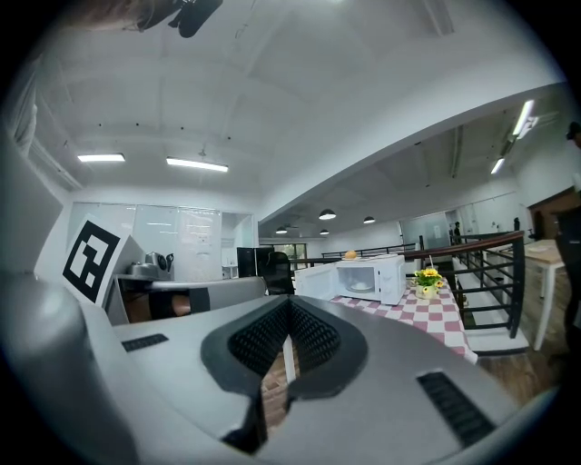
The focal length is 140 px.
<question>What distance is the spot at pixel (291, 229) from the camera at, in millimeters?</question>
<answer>6586</answer>
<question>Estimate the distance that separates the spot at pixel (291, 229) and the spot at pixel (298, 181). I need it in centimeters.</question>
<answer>416.6</answer>
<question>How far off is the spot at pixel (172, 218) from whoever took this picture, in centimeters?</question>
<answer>266.6</answer>
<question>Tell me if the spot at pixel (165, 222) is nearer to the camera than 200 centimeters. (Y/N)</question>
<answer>N</answer>
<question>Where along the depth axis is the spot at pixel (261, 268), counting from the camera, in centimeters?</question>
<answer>165.2</answer>
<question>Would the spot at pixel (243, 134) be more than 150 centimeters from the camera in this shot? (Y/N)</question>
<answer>Y</answer>
